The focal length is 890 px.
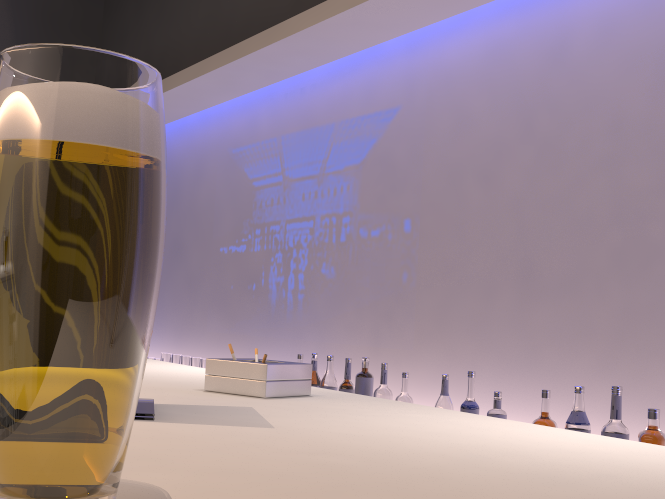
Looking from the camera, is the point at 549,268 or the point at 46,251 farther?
the point at 549,268

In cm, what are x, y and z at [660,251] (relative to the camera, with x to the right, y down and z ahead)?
(103, 1, 283)

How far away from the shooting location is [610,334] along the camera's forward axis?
295 centimetres

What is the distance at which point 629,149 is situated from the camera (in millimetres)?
2967

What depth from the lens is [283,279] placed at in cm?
468

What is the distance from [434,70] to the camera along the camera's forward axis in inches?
151

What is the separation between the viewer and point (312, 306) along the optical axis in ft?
14.5

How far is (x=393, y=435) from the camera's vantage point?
37.4 inches

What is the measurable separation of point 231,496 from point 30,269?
0.72 feet

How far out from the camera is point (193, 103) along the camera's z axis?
5.18 m

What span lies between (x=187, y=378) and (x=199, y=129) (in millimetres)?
4251

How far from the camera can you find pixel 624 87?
119 inches

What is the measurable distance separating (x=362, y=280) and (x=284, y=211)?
82cm

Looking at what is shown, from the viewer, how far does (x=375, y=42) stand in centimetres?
390

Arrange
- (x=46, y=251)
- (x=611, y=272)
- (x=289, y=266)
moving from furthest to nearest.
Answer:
(x=289, y=266)
(x=611, y=272)
(x=46, y=251)

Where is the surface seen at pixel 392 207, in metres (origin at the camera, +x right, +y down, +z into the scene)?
(0.27, -0.19, 3.97)

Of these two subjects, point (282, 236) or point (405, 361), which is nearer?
point (405, 361)

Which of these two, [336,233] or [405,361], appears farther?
[336,233]

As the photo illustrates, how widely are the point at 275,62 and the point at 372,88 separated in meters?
0.49

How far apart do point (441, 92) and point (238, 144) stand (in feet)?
5.84

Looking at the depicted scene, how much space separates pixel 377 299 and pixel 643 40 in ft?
5.26

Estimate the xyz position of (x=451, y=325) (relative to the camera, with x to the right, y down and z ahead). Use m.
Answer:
(0.48, 0.31, 3.58)

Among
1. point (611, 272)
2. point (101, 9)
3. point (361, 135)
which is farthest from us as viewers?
point (101, 9)
